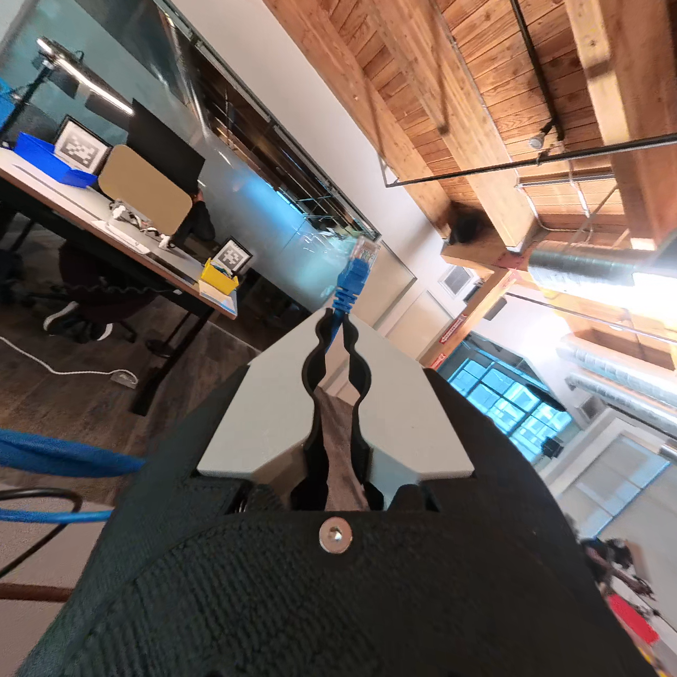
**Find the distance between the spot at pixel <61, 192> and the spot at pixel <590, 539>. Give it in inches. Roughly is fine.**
roughly 195 in

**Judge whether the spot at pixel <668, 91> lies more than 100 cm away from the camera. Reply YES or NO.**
YES

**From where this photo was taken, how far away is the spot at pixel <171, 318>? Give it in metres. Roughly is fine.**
It's roughly 3.12 m from the lens.

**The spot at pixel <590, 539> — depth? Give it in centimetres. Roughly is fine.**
Somewhere near 287 cm.

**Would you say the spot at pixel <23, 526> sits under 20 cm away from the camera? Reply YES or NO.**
NO

